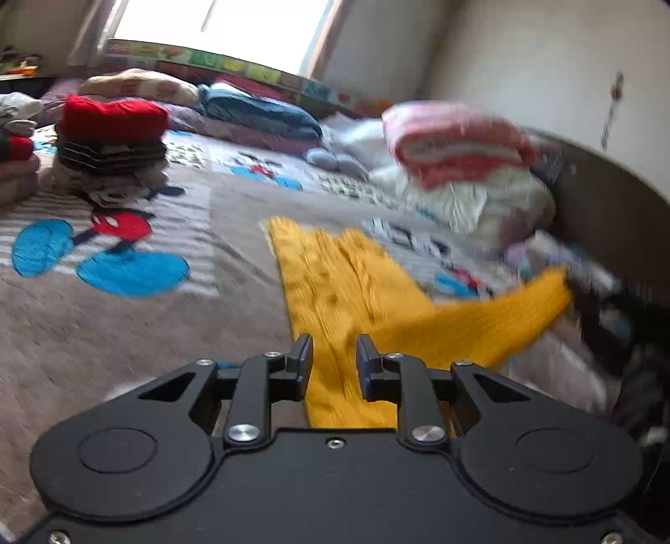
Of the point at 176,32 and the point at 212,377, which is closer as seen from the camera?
the point at 212,377

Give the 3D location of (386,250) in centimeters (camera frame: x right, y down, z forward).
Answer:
(8.9, -3.4, 55.3)

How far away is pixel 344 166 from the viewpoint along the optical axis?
1.200 metres

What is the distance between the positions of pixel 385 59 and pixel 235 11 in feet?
3.241

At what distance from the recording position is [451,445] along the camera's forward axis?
5.5 centimetres

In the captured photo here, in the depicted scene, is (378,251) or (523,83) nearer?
(378,251)

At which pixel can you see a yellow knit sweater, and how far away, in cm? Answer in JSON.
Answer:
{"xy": [347, 288], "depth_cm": 34.2}

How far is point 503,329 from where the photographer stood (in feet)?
0.779

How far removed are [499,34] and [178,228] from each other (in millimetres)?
2034

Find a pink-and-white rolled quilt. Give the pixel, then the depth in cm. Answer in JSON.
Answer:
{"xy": [456, 142], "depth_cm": 98.9}

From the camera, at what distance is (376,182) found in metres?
1.182

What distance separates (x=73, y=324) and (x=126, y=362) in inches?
2.27

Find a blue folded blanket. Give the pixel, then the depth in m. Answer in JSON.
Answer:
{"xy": [260, 112], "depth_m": 1.198}

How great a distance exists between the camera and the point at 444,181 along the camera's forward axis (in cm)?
99.5

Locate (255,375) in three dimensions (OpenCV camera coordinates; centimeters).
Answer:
(-2.4, 3.1, 8.5)

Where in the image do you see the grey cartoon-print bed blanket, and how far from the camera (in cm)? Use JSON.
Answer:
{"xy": [125, 334], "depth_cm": 18.4}

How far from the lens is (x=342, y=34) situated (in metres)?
1.489

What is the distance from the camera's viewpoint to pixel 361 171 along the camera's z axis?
1.219 meters

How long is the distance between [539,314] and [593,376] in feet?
1.075

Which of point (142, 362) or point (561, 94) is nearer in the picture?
point (142, 362)

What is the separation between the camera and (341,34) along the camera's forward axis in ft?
4.886
